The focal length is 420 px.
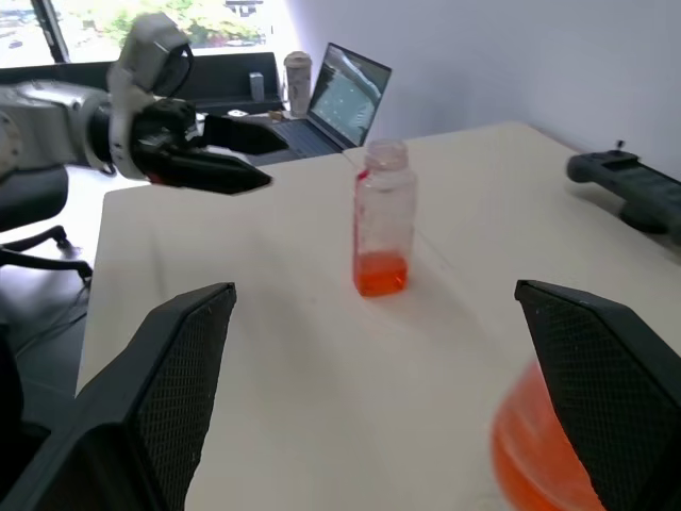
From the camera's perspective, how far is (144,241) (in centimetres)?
52.6

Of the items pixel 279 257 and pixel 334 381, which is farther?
pixel 279 257

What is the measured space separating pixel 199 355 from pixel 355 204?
302 mm

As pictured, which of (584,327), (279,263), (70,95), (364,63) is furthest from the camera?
(364,63)

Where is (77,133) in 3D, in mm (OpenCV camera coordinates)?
(-213, -100, 342)

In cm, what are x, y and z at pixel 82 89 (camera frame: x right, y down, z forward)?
(-21.5, -14.0, 35.3)

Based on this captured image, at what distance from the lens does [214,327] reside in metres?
0.087

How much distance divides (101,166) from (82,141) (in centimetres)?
2.4

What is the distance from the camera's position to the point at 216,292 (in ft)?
0.301

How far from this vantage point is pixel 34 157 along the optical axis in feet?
1.137

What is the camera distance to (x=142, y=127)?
0.326 meters

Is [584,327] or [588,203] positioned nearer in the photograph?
[584,327]

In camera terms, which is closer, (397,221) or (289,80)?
(397,221)

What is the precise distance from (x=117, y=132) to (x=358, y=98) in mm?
808

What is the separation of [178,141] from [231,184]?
0.194ft

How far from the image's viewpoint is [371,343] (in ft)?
1.299

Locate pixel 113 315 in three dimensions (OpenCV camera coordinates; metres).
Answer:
(-0.225, 0.061, 0.422)

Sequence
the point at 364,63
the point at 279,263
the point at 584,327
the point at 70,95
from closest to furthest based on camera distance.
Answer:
1. the point at 584,327
2. the point at 70,95
3. the point at 279,263
4. the point at 364,63

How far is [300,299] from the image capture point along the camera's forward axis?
442mm

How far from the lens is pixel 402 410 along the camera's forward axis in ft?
1.112

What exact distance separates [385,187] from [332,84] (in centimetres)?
84.7

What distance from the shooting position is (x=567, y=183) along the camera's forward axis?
64.2 centimetres
